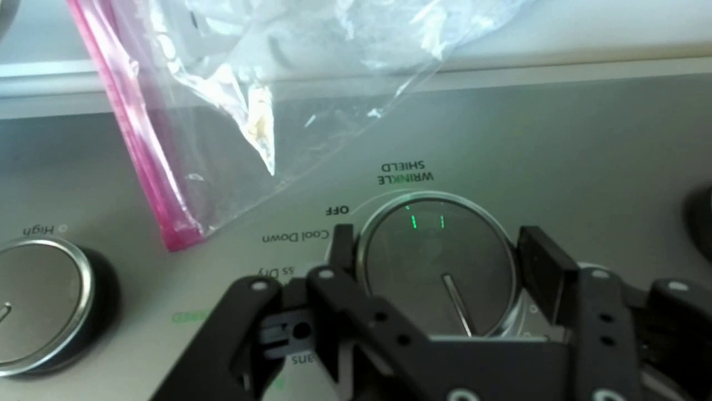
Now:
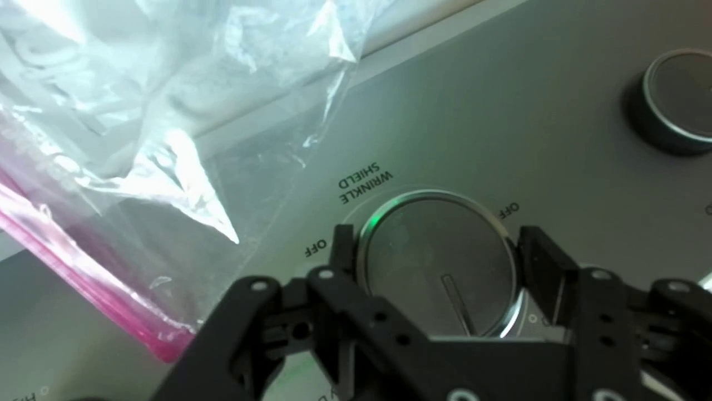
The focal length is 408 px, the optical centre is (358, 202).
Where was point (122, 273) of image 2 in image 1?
[169, 151]
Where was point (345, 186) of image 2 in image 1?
[386, 170]
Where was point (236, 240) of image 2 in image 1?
[271, 172]
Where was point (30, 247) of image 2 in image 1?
[109, 95]
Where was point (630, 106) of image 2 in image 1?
[689, 207]
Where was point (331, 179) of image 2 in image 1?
[376, 159]
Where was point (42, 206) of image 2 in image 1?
[134, 62]
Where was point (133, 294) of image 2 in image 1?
[169, 173]
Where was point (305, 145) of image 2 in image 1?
[368, 114]
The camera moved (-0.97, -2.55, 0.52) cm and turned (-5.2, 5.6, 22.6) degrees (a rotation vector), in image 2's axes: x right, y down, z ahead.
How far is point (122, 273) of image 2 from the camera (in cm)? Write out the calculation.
Match in image 1: (169, 151)
Lens distortion: small
Without the rotation = (169, 151) rotated by (5.2, -5.6, -22.6) degrees = (104, 200)
Disparity in y = 200 − 273 = -73 px
Pixels from centre = 200 − 202 = -2 px
Depth = (focal length × move down − pixels from centre × move ahead) ÷ disparity = (408 × (-2.55) − (-2) × 0.52) ÷ (-73) = (-1040.4 − (-1.04)) ÷ (-73) = -1039.36 ÷ (-73) = 14.2 cm
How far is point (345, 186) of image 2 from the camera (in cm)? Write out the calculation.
Match in image 1: (386, 170)
Lens distortion: small
Without the rotation = (386, 170) rotated by (5.2, -5.6, -22.6) degrees = (325, 133)
Disparity in y = 133 − 186 = -53 px
Pixels from centre = 133 − 202 = -69 px
Depth = (focal length × move down − pixels from centre × move ahead) ÷ disparity = (408 × (-2.55) − (-69) × 0.52) ÷ (-53) = (-1040.4 − (-35.88)) ÷ (-53) = -1004.52 ÷ (-53) = 19.0 cm
